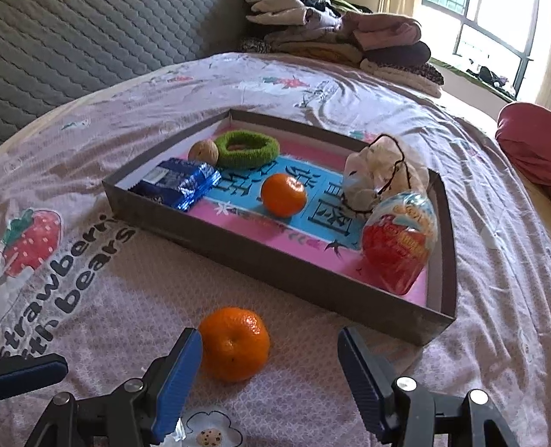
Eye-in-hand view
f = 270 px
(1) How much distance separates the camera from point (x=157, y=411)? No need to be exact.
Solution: 6 cm
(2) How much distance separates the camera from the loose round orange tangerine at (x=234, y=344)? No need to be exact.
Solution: 12 cm
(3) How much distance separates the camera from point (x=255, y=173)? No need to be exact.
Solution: 28 cm
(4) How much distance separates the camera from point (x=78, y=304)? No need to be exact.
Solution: 15 cm
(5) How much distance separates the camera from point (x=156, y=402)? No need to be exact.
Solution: 6 cm
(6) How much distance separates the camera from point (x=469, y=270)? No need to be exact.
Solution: 20 cm
